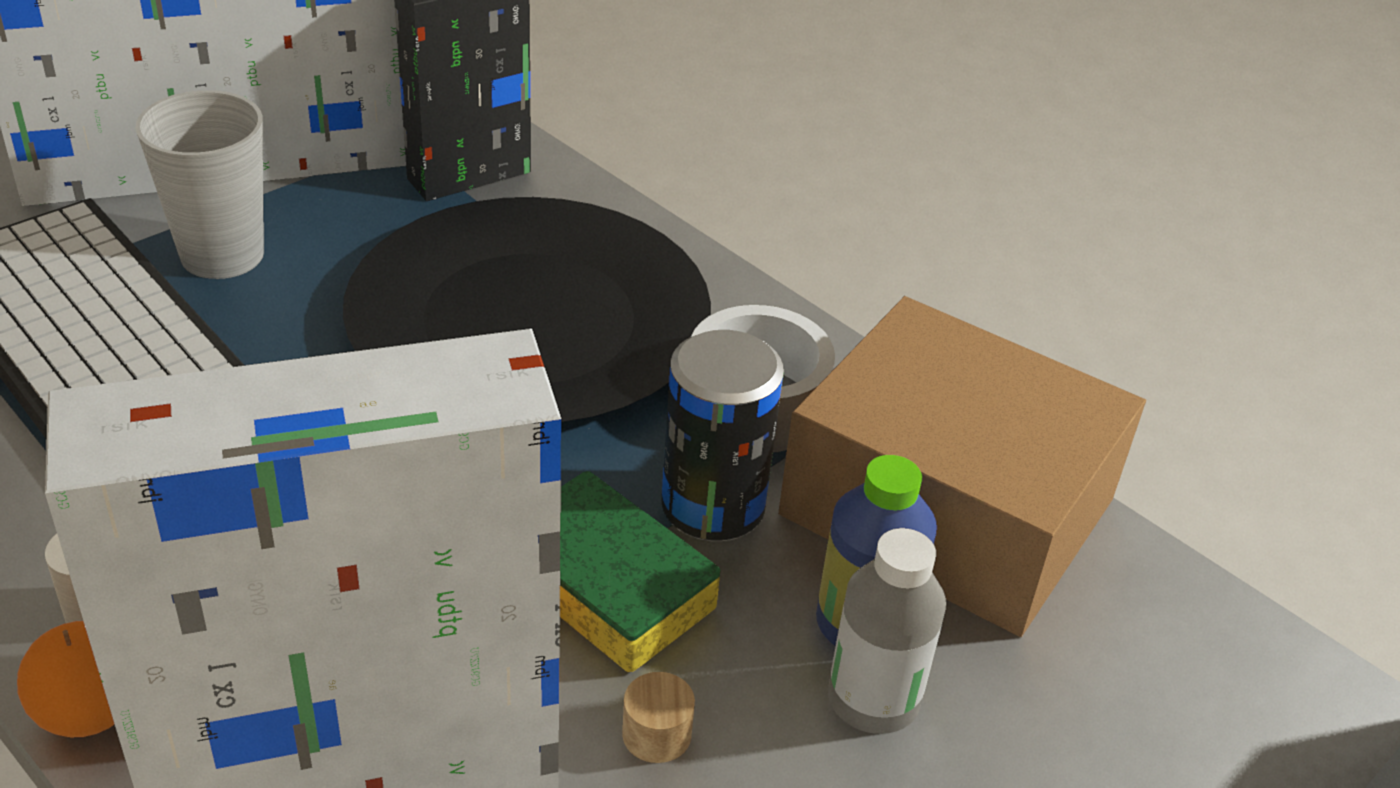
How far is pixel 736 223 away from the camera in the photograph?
2599 millimetres

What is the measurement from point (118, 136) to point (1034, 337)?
1.58m

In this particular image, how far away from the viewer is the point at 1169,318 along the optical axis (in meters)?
2.48

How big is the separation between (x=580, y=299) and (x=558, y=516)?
1.686 ft

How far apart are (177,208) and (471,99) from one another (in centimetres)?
23.5

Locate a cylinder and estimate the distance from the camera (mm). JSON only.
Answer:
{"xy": [658, 717], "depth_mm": 823}

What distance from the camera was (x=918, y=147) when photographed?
2816 mm

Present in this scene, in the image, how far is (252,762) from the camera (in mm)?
676

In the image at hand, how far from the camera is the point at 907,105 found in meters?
2.93

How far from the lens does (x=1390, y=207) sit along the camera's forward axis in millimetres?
2767

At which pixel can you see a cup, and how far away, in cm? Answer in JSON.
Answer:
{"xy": [208, 182], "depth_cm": 106.0}

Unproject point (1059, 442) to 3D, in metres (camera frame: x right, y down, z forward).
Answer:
(0.213, 0.029, 0.920)

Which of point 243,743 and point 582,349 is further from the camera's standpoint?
point 582,349

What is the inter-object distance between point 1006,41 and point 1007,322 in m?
0.93

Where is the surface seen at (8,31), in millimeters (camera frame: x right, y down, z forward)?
(-485, -254, 1088)

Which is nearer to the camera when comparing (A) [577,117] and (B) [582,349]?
(B) [582,349]

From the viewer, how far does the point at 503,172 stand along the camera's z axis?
123.9cm

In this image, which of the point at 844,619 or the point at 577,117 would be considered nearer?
the point at 844,619

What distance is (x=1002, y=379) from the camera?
3.150ft
